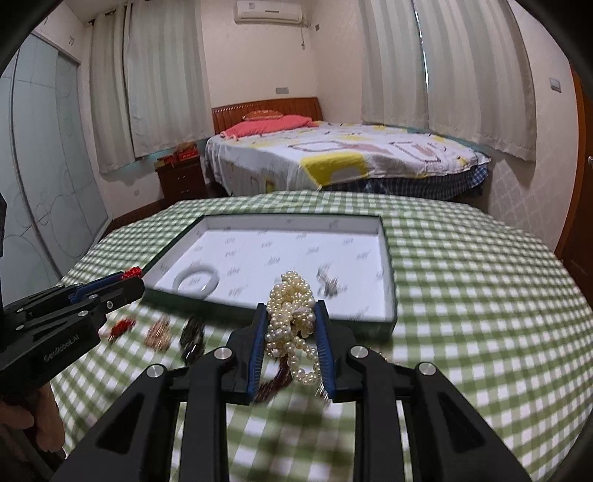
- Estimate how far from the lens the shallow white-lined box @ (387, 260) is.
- around 25.6 cm
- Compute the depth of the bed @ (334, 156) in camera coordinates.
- around 62.7 cm
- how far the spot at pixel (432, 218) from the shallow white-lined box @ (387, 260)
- around 21.9 cm
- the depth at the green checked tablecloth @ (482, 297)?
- around 21.3 cm
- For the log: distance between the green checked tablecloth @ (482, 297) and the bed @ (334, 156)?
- around 55.4 cm
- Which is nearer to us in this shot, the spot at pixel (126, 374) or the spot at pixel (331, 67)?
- the spot at pixel (126, 374)
